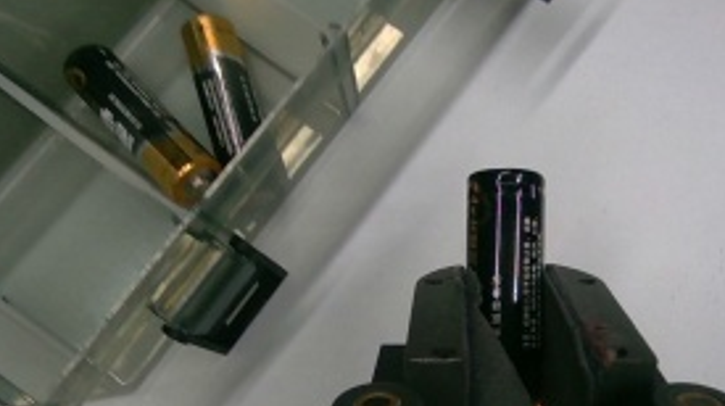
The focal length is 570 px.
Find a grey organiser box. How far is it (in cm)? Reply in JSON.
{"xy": [59, 270], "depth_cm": 14.9}
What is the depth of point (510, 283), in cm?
9.2
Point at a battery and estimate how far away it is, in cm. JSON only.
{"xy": [183, 167], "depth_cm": 13.3}
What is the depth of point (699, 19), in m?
0.173
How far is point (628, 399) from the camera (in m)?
0.064
